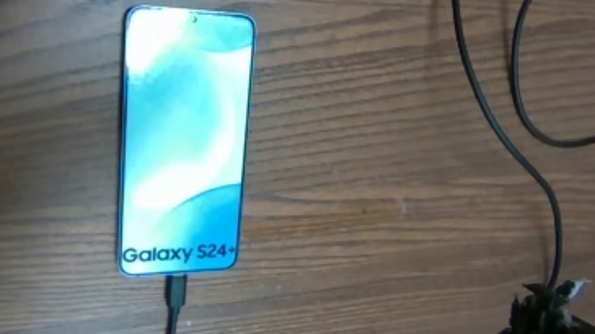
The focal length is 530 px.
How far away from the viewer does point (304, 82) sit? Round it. 13in from the camera.
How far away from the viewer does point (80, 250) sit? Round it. 12in from the camera.
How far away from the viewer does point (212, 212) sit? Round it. 13in from the camera.
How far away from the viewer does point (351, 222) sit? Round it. 15in from the camera.
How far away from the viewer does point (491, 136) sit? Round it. 16in from the camera.
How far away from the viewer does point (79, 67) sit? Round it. 11in from the camera.
